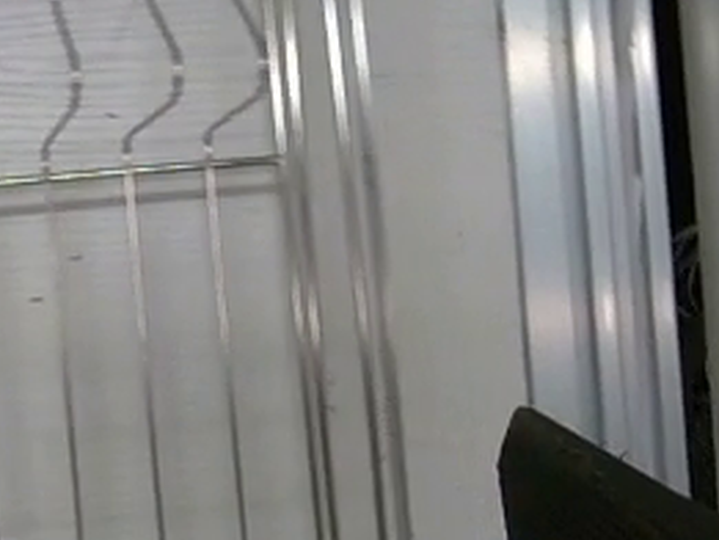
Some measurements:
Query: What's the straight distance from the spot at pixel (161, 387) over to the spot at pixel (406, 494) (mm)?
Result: 106 millimetres.
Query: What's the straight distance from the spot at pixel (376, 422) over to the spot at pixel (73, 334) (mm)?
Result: 124 millimetres.
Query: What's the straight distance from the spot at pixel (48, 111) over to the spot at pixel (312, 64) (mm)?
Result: 106 millimetres.
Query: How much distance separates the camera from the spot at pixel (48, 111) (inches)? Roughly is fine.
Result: 16 inches.
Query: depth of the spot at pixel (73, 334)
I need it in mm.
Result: 408 millimetres.
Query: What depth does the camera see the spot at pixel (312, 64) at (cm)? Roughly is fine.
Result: 43 centimetres.
